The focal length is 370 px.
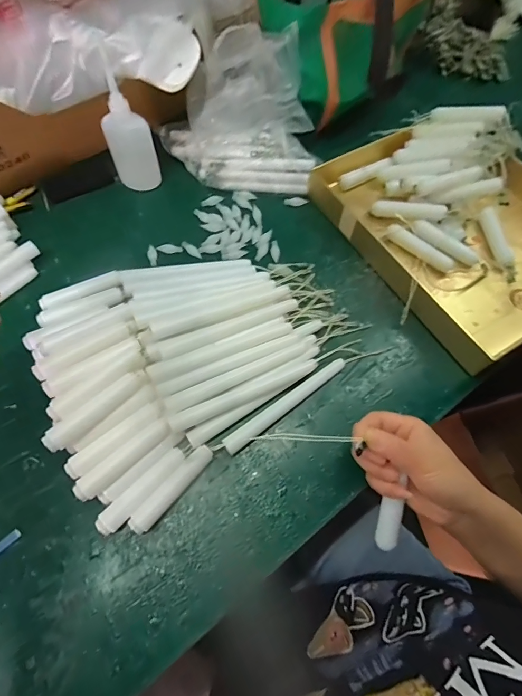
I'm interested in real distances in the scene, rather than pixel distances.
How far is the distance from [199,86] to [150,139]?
9.6 cm

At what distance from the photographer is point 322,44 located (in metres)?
0.45

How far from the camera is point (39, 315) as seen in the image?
39.8cm

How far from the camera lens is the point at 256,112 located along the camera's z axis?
484mm

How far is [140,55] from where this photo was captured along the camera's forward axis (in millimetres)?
399

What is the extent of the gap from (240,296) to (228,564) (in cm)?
25.8

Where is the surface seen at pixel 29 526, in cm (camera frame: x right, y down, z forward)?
(-20.5, 15.9, 32.8)

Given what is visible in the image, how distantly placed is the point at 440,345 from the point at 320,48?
0.38 metres

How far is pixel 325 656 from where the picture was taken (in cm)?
37.1

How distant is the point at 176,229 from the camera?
0.47 metres

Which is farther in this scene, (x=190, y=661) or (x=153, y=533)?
(x=190, y=661)

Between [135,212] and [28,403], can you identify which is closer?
[28,403]

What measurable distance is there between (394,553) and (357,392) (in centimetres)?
26.6

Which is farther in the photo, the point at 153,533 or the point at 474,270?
the point at 474,270

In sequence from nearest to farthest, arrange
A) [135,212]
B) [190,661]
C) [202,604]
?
[202,604] < [135,212] < [190,661]

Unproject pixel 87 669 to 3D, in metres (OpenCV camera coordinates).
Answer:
(-0.134, 0.248, 0.284)

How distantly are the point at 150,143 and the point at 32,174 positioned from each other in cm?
16.4

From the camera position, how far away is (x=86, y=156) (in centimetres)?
50.9

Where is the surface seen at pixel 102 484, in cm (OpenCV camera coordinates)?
(-13.6, 11.7, 31.8)

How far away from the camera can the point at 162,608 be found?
30.2cm

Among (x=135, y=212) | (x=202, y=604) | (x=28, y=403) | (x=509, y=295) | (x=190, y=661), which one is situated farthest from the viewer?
(x=190, y=661)

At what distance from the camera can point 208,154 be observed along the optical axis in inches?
18.94

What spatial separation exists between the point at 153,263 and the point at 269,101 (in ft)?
0.84
